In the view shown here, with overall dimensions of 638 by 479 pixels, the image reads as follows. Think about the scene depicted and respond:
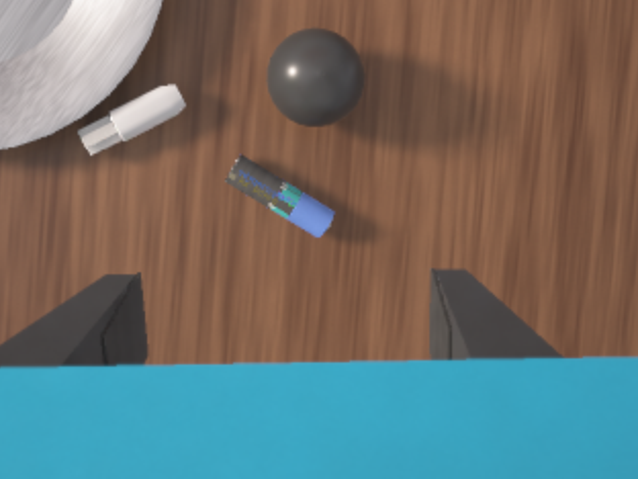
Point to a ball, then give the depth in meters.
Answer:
(315,76), 0.325 meters

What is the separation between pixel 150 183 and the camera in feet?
1.189

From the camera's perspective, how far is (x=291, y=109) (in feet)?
1.102

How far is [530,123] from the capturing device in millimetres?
384

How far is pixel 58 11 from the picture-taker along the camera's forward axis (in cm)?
34.5

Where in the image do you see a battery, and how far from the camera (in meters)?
(279, 197), 0.357 meters

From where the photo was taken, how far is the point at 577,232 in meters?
0.394

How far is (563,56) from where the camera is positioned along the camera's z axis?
38.3 centimetres

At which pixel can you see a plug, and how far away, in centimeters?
(133, 119), 34.5 centimeters

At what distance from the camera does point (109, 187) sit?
1.182 ft
